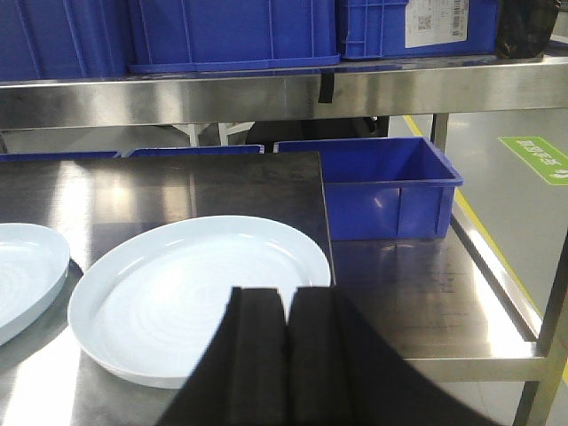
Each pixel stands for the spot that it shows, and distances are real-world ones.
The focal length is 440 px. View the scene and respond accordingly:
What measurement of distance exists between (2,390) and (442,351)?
28.65 inches

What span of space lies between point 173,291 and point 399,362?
0.294 m

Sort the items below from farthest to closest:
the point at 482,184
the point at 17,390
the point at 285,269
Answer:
the point at 482,184 → the point at 285,269 → the point at 17,390

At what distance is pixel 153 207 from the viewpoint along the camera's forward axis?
492 mm

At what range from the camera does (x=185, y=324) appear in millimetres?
321

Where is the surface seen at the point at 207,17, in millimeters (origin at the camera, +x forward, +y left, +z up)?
(640, 110, 264)

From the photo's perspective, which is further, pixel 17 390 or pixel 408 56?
pixel 408 56

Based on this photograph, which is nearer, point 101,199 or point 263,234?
point 263,234

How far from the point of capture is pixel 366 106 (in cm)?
54.3

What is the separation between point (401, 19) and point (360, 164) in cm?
48.2

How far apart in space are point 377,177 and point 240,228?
0.815m

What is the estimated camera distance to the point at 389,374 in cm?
7.9

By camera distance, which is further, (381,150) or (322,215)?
(381,150)

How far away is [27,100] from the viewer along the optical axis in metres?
0.546

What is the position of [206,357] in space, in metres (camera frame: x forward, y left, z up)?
(0.089, 0.015, -0.032)

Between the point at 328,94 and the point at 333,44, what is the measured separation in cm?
20.7

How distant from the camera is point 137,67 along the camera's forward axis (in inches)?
27.69

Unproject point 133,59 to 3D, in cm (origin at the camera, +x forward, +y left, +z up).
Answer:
(70.3, 23.8, 22.2)

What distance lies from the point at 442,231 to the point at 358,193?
8.16 inches

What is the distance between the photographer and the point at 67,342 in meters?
0.312

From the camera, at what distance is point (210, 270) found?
0.370 metres

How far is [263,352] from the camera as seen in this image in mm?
88

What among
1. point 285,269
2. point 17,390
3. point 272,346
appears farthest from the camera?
point 285,269
